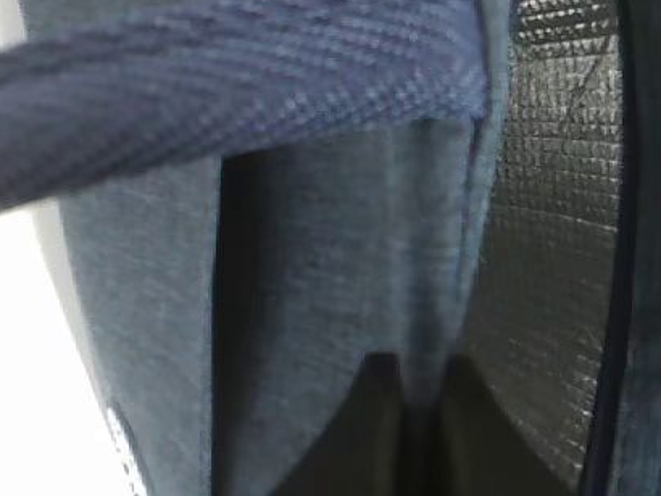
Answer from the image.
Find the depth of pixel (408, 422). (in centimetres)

9.8 centimetres.

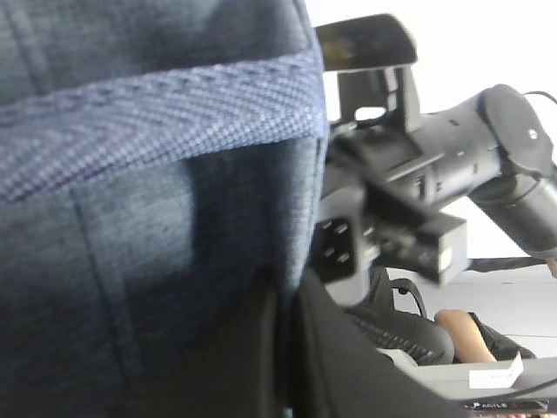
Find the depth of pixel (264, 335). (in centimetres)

8.2 centimetres.

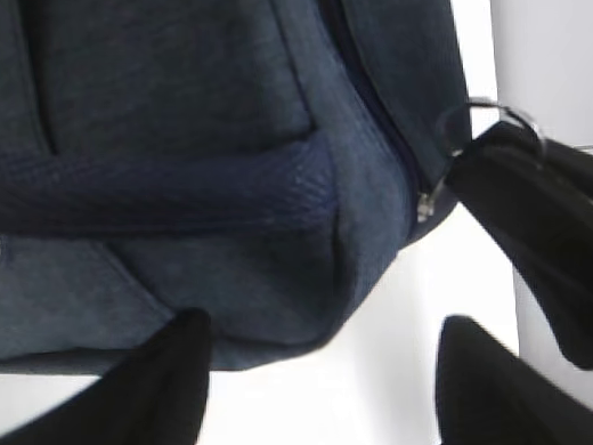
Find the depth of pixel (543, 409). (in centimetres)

8.0 centimetres.

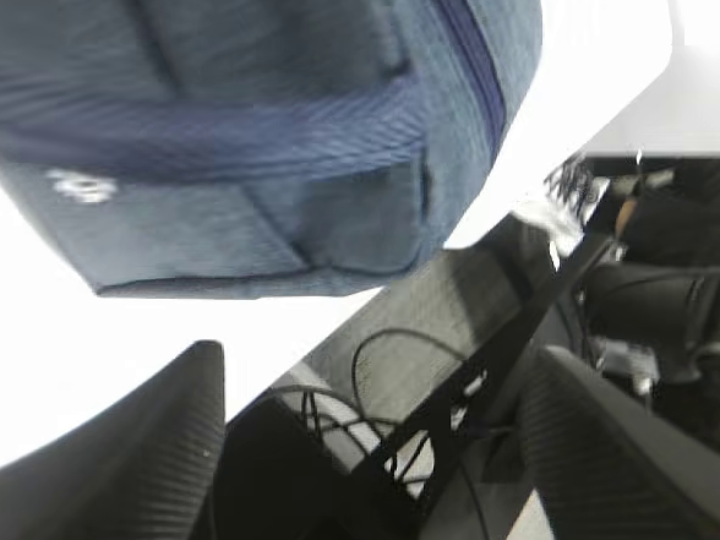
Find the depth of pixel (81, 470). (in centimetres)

7.3 centimetres.

